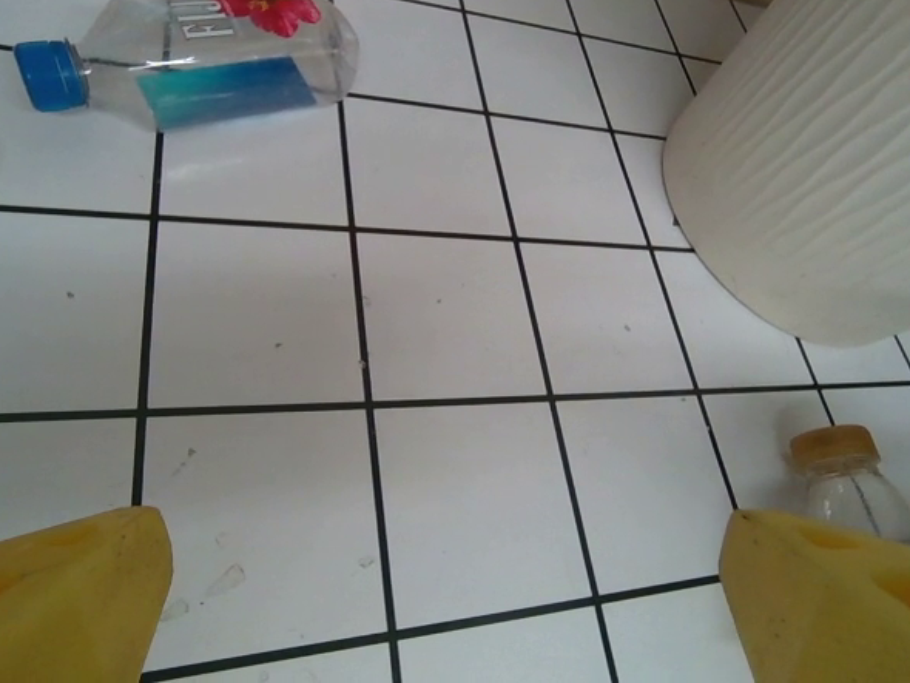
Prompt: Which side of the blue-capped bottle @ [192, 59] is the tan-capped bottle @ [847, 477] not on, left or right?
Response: left

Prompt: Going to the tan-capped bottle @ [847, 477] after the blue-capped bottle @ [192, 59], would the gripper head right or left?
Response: right

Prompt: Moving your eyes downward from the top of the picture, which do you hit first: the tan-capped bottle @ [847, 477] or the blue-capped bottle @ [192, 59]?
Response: the blue-capped bottle

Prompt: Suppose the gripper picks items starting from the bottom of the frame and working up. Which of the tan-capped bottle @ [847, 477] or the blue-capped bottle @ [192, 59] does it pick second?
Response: the blue-capped bottle

